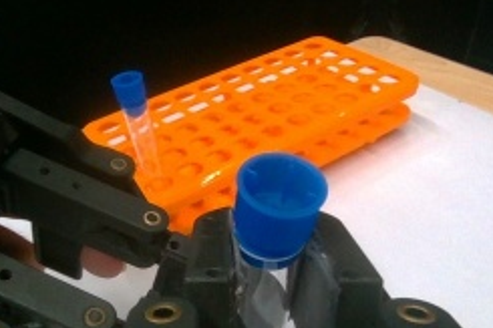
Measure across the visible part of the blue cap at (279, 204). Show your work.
Actual size ≈ 2.2 cm
Edge pixels: (272, 266), (286, 154)
Apparent size = √((286 - 272)² + (266 - 154)²) = 113 px
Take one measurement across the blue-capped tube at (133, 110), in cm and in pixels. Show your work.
Actual size ≈ 6.0 cm
Edge pixels: (125, 71), (147, 173)
Apparent size = √((147 - 125)² + (173 - 71)²) = 104 px
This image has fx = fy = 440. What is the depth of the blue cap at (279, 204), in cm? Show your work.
Depth = focal length × actual size / apparent size = 440 × 2.2 / 113 = 8.6 cm
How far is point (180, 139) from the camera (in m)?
0.31
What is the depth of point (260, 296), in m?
0.09
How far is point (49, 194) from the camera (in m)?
0.12
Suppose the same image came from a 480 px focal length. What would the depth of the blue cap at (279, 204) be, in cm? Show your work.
Depth = focal length × actual size / apparent size = 480 × 2.2 / 113 = 9.3 cm
